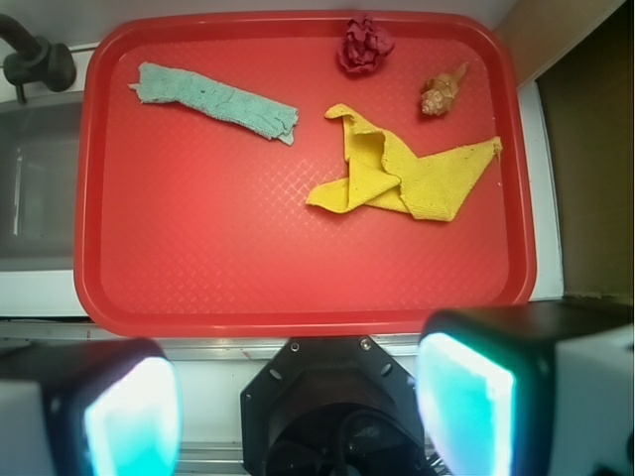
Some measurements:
<question>Depth check: is pixel (132,22) in front of pixel (352,380) from the camera's point of view?</question>
<answer>no</answer>
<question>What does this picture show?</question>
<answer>A red tray seen from above holds a folded green cloth, a crumpled yellow cloth, a dark pink crumpled object and a brown spiral shell, with parts of a gripper at the bottom edge.</answer>
<question>Let me know the depth of pixel (103,118).</question>
<answer>11.8 inches</answer>
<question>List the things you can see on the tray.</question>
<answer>Green cloth, yellow cloth, dark pink crumpled object, brown shell</answer>
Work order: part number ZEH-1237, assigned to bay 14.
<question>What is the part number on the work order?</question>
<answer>The part number is ZEH-1237.</answer>
<question>How far back from the lens is the shell at (442,91)?</question>
<answer>11.2 inches</answer>
